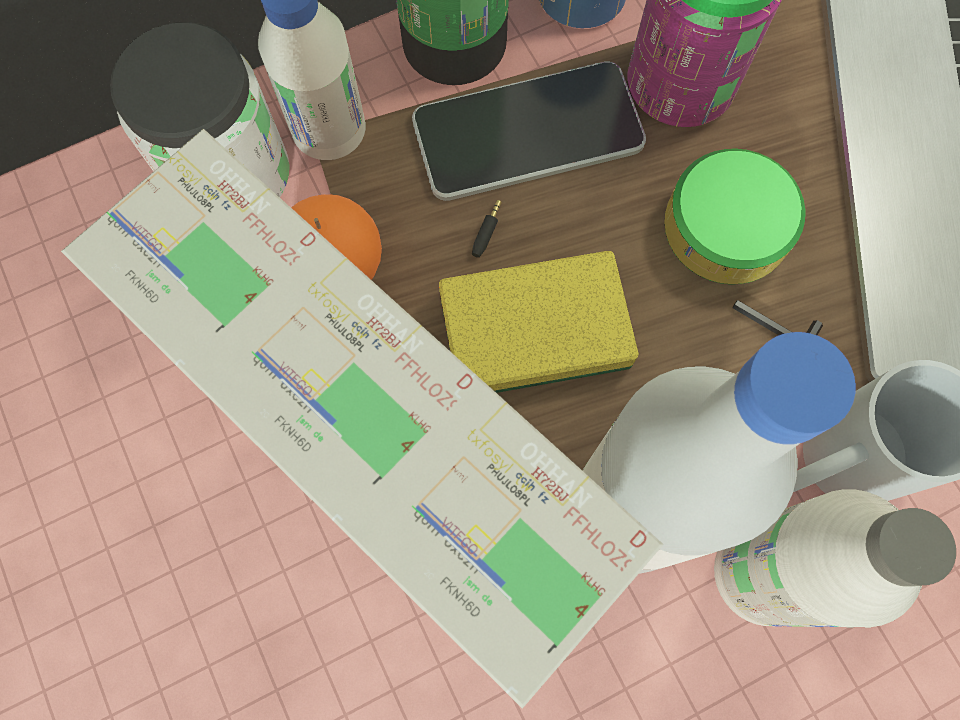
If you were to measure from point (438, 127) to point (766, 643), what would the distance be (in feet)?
1.290

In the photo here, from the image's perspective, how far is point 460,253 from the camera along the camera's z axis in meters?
0.590

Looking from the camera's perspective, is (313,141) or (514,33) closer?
(313,141)

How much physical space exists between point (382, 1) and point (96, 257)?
0.939m

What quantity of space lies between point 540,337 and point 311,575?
201 mm

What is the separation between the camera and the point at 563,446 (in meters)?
0.552

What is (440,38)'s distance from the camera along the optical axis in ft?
1.899

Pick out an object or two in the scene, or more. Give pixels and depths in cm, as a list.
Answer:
- mug (903,427): 54.1 cm
- bottle (721,444): 29.3 cm

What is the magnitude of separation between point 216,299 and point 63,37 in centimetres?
82.0

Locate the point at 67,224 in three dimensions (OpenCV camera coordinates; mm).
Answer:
(-280, -92, 597)

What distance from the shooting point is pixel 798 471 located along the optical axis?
0.480 metres

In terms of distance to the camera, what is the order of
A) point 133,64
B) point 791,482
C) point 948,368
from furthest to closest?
point 133,64 → point 948,368 → point 791,482

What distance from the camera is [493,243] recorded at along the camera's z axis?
0.592 meters

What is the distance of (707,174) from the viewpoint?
0.567 meters

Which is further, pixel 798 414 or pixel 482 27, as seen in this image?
pixel 482 27

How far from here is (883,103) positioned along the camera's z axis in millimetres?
609

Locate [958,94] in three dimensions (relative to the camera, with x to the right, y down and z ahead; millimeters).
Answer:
(332, -184, 611)

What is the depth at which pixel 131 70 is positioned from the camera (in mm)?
499
